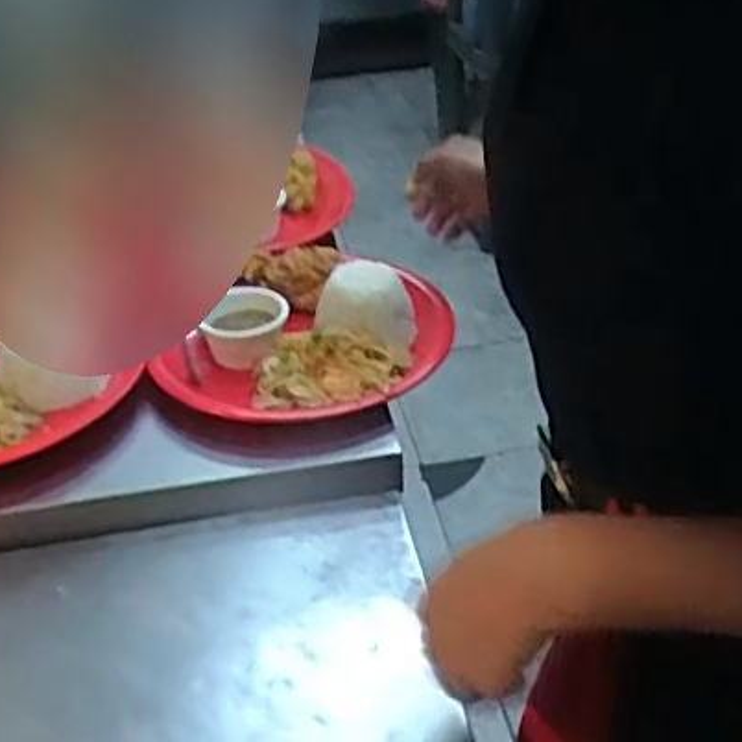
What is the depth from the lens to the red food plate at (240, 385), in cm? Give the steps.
Opposite edges: (174, 399), (449, 301)
Real span across the line of sight ≈ 23.8 cm
Apparent span = √((449 - 174)² + (399 - 301)²) = 292 px
Focal length ≈ 1030 px
Distance = focal length · real span / apparent span = 1030 · 23.8 / 292 = 84.0 cm
